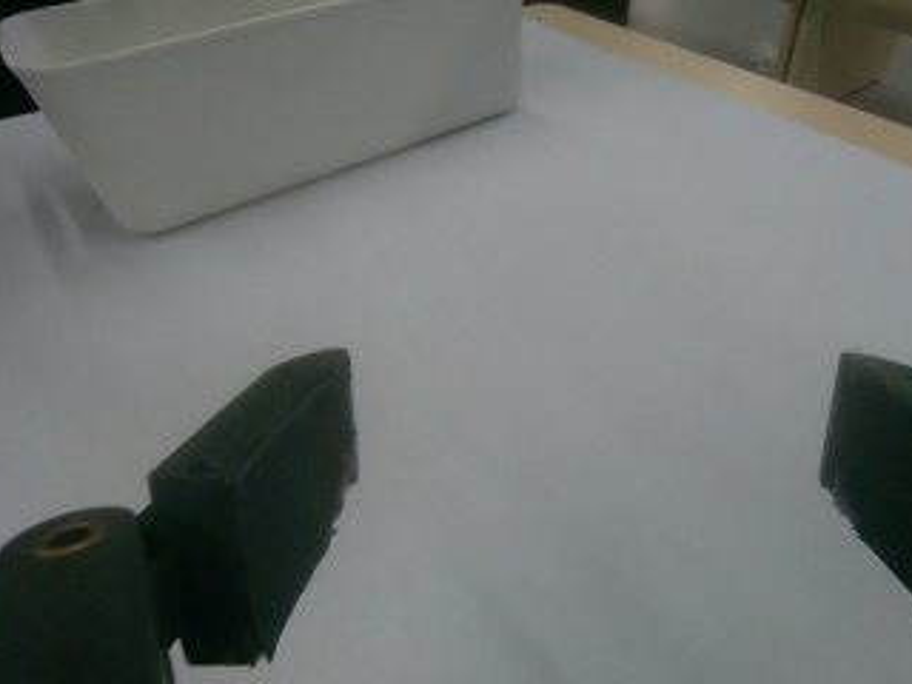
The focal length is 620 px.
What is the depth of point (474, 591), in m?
0.195
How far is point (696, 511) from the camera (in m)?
0.213
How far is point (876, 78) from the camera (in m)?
2.069
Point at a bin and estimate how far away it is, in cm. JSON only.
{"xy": [272, 98], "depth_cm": 32.8}
